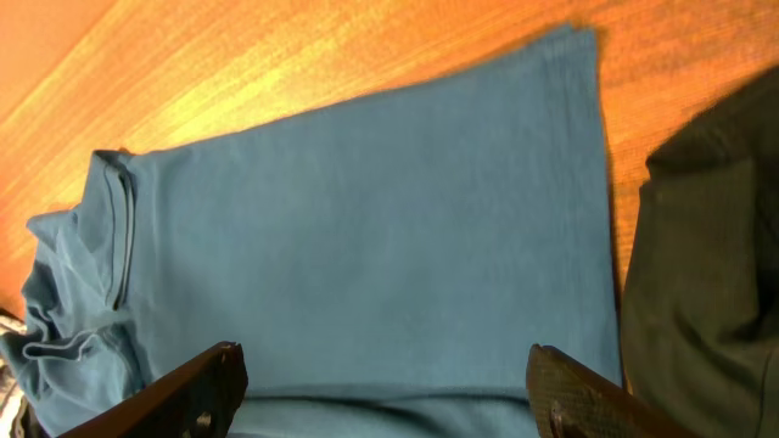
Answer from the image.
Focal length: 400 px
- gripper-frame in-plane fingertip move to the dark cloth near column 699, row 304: 14cm to the right, 4cm down
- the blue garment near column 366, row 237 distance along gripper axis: 19cm
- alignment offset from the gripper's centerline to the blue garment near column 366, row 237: 2cm to the left, 6cm down
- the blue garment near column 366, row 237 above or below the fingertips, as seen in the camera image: above
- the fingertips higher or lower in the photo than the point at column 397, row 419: higher
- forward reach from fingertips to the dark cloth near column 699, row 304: 7cm
